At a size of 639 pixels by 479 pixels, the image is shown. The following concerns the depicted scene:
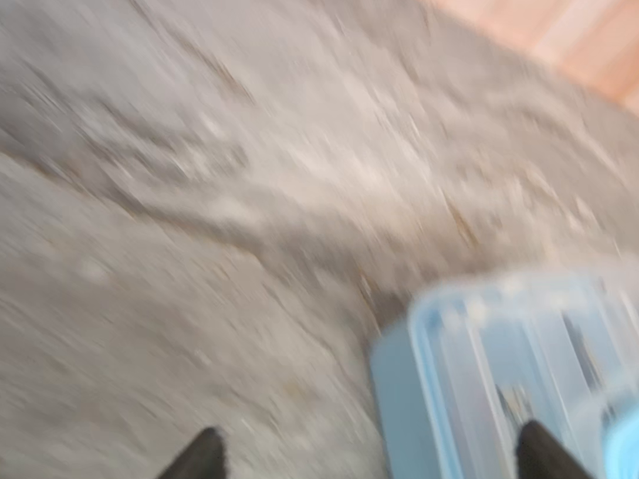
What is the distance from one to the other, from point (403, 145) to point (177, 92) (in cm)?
18.4

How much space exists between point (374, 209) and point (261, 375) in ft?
0.462

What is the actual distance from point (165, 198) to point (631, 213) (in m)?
0.506

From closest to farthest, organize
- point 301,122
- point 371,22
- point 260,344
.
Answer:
point 260,344, point 301,122, point 371,22

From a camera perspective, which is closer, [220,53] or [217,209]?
[217,209]

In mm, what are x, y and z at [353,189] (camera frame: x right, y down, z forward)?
(28, -37, 307)

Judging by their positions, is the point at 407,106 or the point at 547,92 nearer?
the point at 407,106

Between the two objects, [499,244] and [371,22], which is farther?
[371,22]

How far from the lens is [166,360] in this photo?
0.732ft

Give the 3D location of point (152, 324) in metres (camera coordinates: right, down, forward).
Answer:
(-0.087, 0.042, 0.228)

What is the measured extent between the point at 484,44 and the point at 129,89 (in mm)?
404

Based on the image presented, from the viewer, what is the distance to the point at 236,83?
12.18 inches

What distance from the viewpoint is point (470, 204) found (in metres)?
0.345

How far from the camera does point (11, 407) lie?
0.650 ft

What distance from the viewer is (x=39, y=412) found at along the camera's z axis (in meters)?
0.200

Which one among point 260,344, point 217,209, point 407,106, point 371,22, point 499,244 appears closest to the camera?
point 260,344

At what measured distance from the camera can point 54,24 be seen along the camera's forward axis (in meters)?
0.279

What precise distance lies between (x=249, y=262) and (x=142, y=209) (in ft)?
0.224

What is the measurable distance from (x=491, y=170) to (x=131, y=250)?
0.314 m

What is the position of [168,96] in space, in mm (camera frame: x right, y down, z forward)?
(-102, -93, 286)

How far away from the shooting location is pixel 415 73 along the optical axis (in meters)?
0.391

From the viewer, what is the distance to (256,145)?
0.964 feet

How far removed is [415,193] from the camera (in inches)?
12.90
